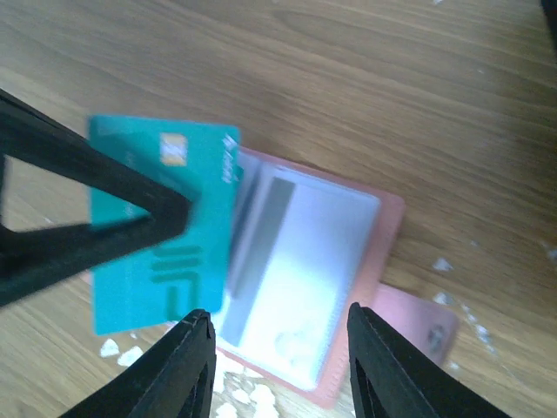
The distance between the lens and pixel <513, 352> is 142 millimeters.
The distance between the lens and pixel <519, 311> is 143 millimeters.
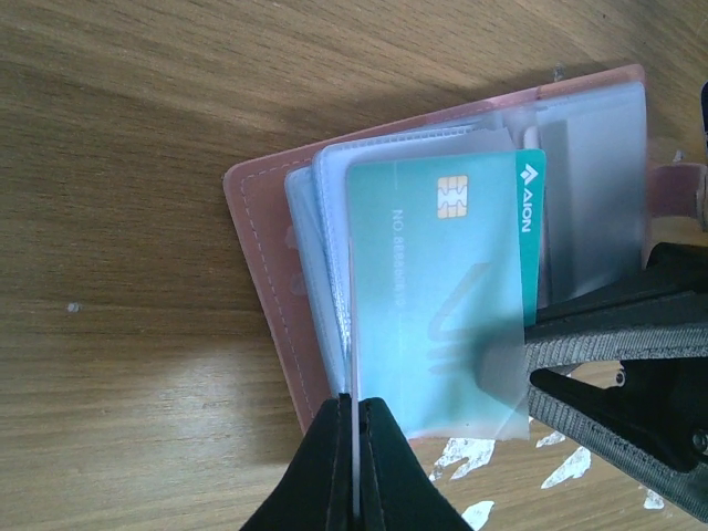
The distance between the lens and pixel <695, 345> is 108 millimeters.
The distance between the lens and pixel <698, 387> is 120 millimeters.
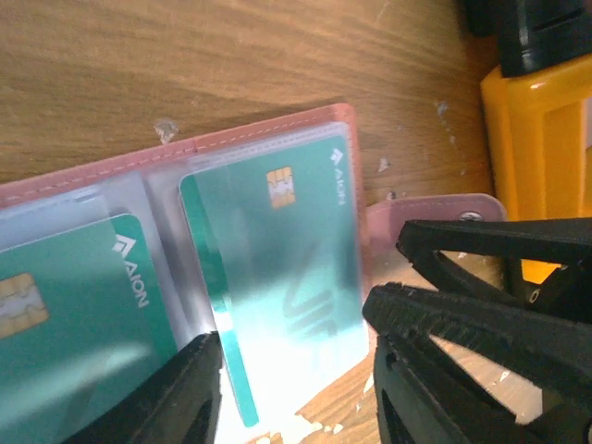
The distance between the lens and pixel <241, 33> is 97 millimeters.
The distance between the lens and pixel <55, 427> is 77 millimeters.
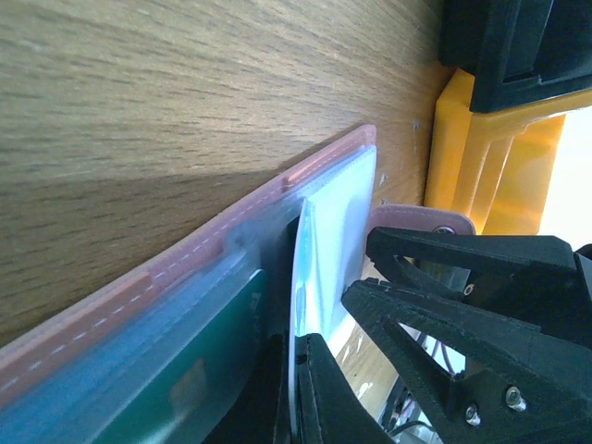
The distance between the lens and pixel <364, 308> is 132 millimeters.
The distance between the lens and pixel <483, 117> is 175 millimeters.
